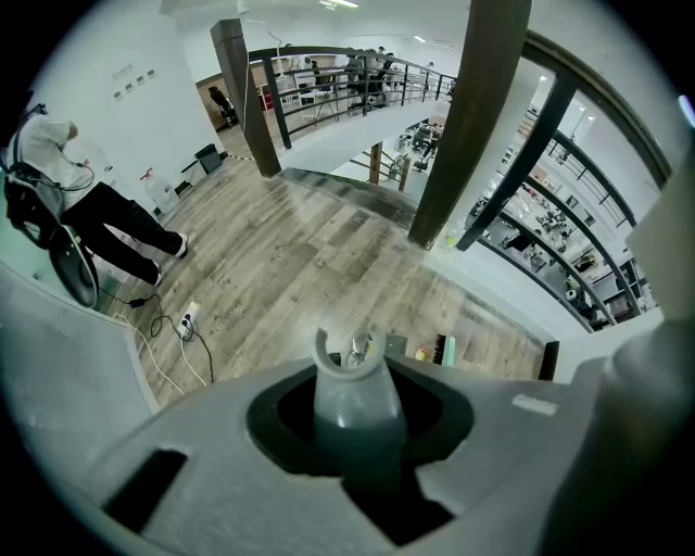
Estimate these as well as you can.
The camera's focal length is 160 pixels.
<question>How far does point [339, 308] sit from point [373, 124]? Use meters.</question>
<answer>2.88 meters</answer>
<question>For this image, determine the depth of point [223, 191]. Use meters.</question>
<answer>1.30 meters</answer>
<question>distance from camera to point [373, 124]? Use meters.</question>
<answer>2.05 meters</answer>
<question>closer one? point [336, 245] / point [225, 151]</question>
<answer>point [336, 245]</answer>
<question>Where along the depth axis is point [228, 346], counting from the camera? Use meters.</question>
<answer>0.69 meters</answer>
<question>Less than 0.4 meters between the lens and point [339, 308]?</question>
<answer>no</answer>
